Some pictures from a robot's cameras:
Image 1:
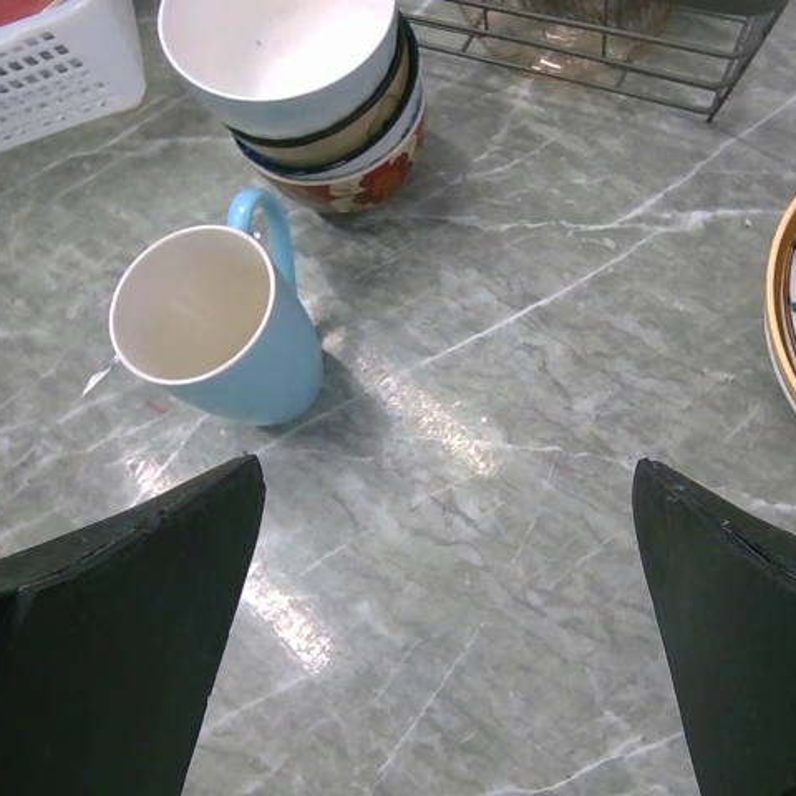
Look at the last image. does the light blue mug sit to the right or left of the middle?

left

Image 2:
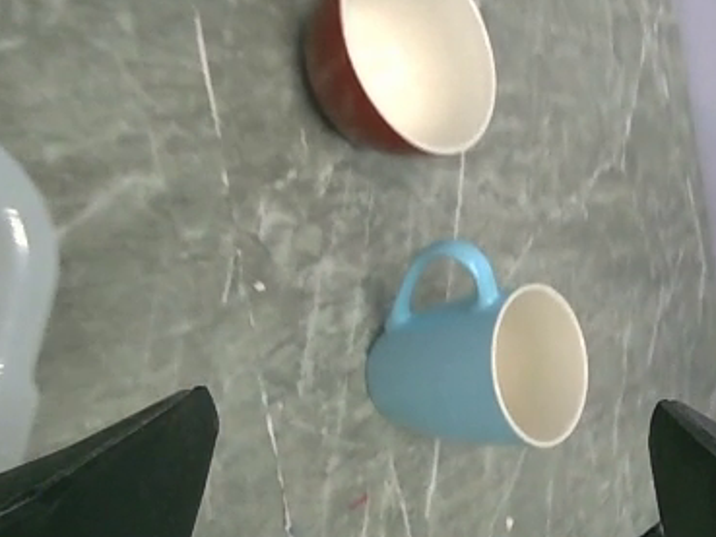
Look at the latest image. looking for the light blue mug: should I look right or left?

right

